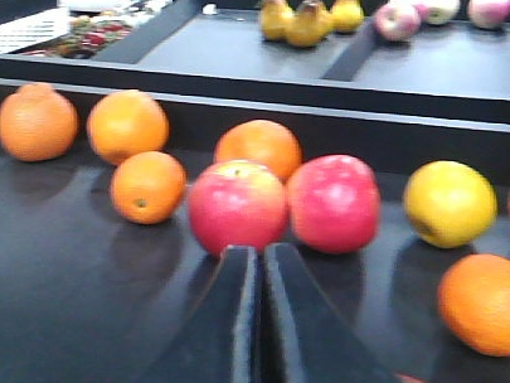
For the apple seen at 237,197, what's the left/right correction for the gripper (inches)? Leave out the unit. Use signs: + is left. 0.6
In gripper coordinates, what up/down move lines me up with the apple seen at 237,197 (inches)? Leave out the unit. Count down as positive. 7.0
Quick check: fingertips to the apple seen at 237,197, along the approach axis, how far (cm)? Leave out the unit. 39.8
